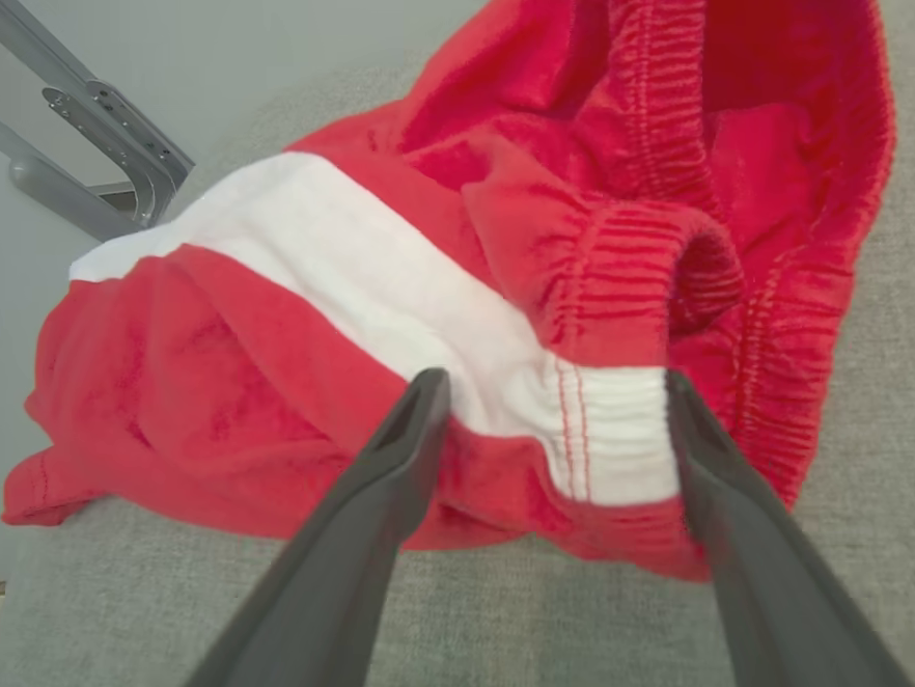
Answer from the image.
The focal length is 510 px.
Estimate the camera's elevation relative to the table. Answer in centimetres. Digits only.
12.5
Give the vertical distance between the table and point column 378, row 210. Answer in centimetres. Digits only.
5.1
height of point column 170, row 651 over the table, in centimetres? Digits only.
0.0
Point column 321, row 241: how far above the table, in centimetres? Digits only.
5.2
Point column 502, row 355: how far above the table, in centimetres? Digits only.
4.1
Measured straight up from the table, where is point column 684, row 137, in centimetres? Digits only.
3.9
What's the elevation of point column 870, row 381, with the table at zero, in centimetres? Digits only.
0.0
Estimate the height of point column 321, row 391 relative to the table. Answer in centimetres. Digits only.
4.2
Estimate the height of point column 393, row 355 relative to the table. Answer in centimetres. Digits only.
4.3
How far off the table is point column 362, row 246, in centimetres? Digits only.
5.1
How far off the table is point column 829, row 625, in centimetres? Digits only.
5.5
